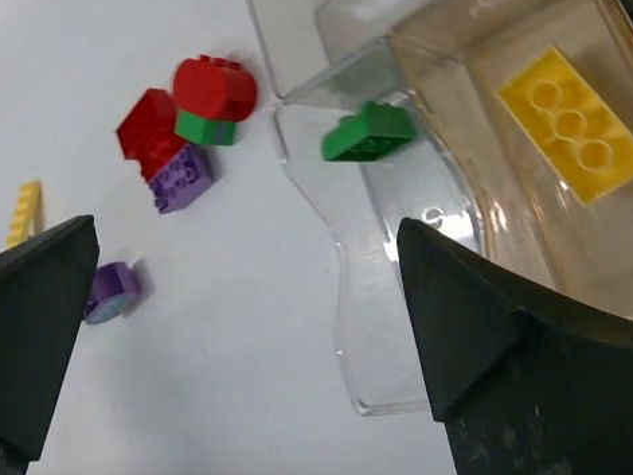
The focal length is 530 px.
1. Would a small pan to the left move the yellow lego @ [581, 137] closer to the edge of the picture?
yes
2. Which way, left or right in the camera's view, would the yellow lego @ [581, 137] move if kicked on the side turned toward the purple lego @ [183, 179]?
right
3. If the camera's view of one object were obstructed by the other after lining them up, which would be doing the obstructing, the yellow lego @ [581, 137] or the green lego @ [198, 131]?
the yellow lego
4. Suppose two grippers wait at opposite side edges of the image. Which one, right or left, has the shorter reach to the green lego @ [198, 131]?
left
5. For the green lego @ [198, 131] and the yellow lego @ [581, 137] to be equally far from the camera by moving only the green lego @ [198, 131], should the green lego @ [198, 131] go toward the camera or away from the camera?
toward the camera
